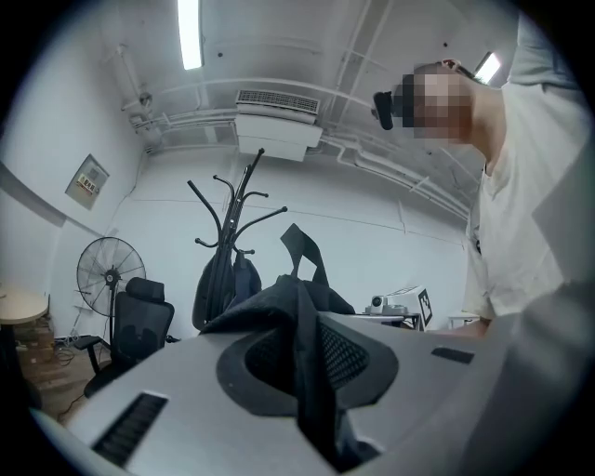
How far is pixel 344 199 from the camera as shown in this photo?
1856mm

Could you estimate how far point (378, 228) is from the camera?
1.836 m

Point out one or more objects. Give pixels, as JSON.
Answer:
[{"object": "fan", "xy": [107, 275]}, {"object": "backpack", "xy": [307, 316]}]

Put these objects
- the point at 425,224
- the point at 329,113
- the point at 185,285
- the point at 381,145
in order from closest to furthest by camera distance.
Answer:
the point at 185,285
the point at 329,113
the point at 381,145
the point at 425,224

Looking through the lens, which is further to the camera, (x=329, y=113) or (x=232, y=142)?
(x=232, y=142)

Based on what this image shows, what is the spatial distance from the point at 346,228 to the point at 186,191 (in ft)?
6.900

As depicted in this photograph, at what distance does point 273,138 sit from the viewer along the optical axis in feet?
4.738

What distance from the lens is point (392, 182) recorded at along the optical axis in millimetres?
2239

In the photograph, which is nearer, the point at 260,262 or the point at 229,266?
the point at 229,266

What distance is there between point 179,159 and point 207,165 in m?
0.573

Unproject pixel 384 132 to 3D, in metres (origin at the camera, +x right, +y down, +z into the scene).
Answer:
(1.430, -1.824, 1.823)

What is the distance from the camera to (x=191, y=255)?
1242mm

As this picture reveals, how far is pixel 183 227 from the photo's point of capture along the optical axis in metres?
1.315

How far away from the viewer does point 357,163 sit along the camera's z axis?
161.4 cm

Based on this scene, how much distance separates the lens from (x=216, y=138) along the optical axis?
1.656 m

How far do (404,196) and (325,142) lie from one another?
1.841 m

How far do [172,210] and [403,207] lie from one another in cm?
345.8

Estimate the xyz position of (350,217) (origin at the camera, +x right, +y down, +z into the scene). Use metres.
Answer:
(0.674, -0.303, 1.781)
